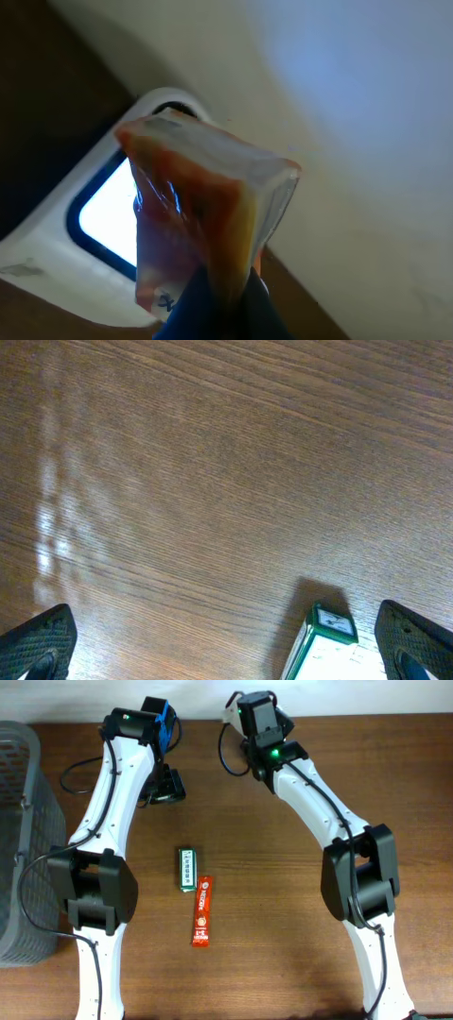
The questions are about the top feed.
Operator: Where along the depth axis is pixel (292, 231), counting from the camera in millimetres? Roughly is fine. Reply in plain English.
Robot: Pixel (292, 231) appears at a camera distance of 316 mm.
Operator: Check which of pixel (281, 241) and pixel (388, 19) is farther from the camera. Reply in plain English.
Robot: Measured from the camera, the farther of pixel (281, 241) and pixel (388, 19) is pixel (281, 241).
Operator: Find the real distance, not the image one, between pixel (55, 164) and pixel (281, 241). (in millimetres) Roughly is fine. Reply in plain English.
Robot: Going straight from pixel (55, 164) to pixel (281, 241) covers 240 mm.
